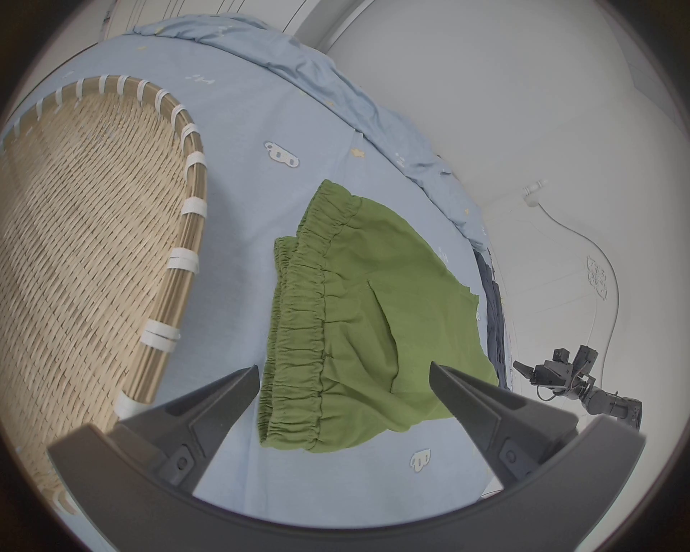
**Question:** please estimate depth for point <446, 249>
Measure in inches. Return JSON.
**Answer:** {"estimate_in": 17.8}

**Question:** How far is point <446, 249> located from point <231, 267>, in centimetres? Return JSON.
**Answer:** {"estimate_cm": 48.4}

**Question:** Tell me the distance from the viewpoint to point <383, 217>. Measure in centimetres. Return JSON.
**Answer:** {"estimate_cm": 15.3}

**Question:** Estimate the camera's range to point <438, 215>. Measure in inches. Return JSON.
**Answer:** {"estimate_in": 20.8}

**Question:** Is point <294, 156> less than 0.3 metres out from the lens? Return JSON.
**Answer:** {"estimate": true}

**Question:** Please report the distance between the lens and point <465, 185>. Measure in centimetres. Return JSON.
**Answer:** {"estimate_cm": 139.7}

